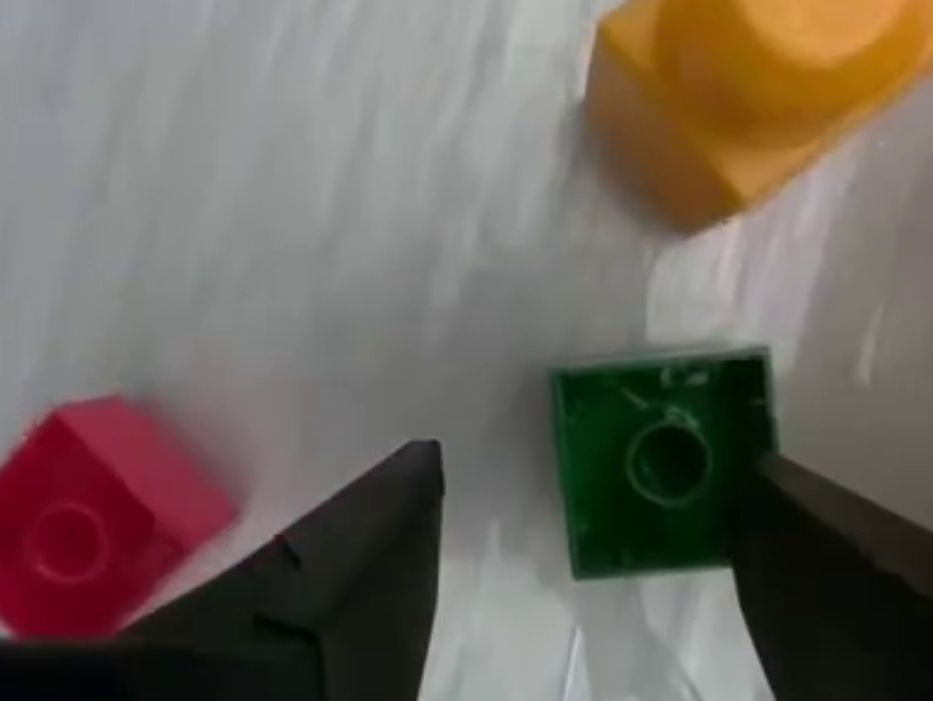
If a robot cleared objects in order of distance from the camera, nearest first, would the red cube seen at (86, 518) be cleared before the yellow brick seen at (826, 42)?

no

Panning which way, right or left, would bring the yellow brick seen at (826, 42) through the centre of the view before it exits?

right

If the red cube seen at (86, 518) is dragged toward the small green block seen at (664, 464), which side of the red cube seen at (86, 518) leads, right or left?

right

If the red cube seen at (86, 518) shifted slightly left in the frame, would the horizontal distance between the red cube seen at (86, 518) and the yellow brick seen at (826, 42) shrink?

no

